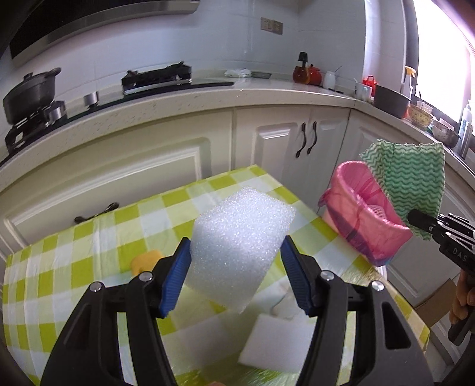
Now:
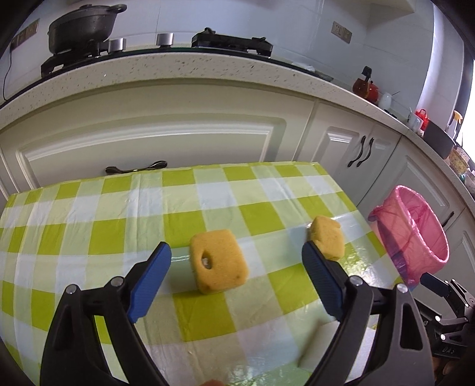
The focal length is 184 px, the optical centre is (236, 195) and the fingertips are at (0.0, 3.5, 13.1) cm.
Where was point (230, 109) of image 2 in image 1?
[153, 145]
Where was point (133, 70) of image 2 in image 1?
[67, 140]
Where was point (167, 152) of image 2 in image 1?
[117, 194]
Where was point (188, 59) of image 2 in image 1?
[103, 119]
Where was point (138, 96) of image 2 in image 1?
[79, 157]
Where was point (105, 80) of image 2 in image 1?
[51, 153]
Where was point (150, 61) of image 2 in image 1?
[76, 130]
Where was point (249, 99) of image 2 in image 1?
[166, 131]
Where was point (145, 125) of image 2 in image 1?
[92, 178]
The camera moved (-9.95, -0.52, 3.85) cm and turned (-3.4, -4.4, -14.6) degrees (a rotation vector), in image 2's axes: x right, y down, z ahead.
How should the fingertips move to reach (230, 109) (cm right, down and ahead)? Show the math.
In image 1: (153, 145)
Lens distortion: too large to triangulate
Depth by eye ≈ 29.9 cm
Right of the camera ≈ -1.1 cm
Down from the camera ≈ -15.2 cm
From the fingertips = (right, down, depth) − fingertips = (-1.1, -15.2, 29.9) − (0.0, 3.5, 13.1) = (-1.1, -18.7, 16.8) cm
Between the fingers? no
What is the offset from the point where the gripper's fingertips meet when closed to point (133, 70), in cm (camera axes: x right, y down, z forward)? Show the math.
In image 1: (67, 140)
Lens distortion: too large to triangulate
Depth by eye ≈ 17.6 cm
Right of the camera ≈ -13.9 cm
Down from the camera ≈ -17.0 cm
From the fingertips = (right, down, depth) − fingertips = (-13.9, -17.0, 17.6) − (0.0, 3.5, 13.1) = (-13.9, -20.5, 4.5) cm
Between the fingers? no
